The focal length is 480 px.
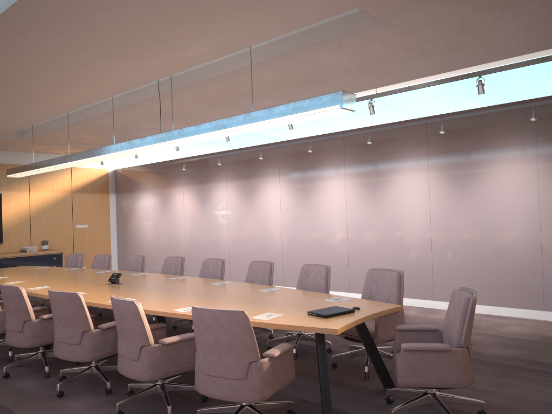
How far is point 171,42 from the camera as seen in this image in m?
4.13

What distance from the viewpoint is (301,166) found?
926 cm

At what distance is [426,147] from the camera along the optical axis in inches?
299

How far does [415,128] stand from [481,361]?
4028 millimetres

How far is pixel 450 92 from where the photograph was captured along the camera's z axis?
7660 mm

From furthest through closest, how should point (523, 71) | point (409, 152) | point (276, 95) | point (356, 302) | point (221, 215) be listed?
point (221, 215)
point (409, 152)
point (523, 71)
point (276, 95)
point (356, 302)

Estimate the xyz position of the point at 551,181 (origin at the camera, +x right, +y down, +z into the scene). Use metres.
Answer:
(3.72, -0.35, 6.45)

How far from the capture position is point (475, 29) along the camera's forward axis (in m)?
4.09

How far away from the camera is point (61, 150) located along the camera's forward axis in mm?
10144

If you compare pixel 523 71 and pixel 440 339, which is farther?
pixel 523 71

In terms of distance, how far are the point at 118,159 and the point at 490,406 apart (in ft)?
40.1

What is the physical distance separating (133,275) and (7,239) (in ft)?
20.5

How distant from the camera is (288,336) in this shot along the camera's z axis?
18.1ft

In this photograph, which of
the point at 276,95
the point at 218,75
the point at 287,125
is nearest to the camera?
the point at 218,75

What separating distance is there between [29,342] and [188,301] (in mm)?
1673

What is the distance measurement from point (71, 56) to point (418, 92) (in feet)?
18.5

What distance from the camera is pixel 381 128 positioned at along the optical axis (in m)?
8.11

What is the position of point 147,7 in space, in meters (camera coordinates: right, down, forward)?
(-0.93, -1.43, 3.44)

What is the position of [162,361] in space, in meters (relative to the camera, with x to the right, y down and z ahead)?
(-0.89, 1.21, 3.73)

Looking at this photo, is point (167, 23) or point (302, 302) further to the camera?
point (302, 302)

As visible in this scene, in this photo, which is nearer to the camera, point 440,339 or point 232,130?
point 440,339

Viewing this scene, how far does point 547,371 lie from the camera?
4.52 metres

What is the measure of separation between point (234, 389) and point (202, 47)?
2887 millimetres
